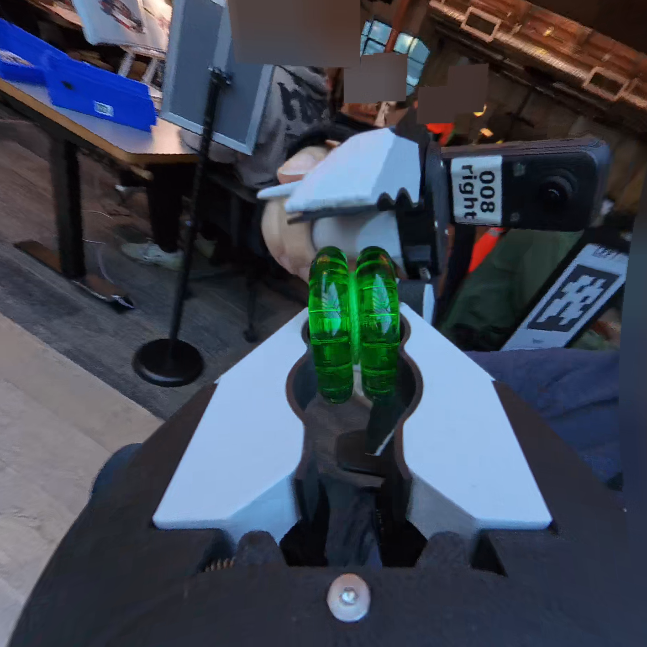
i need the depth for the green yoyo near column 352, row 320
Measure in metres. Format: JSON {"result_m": 0.113}
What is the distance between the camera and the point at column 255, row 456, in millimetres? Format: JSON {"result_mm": 75}
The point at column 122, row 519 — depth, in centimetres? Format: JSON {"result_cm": 6.6}
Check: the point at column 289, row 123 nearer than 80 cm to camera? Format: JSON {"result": false}
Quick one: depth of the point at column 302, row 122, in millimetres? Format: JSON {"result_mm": 1409}
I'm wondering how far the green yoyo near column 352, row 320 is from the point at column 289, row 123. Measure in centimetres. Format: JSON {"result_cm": 142.5}
